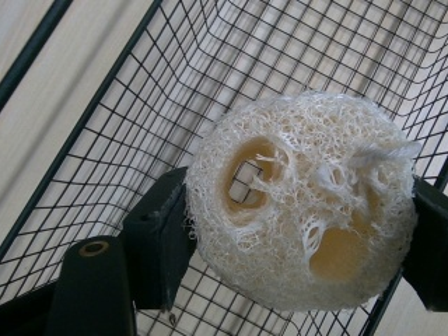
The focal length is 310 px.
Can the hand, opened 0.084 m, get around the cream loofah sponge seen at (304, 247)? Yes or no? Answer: yes
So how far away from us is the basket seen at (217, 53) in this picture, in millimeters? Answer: 208 mm
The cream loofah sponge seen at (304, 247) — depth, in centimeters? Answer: 7.7 cm
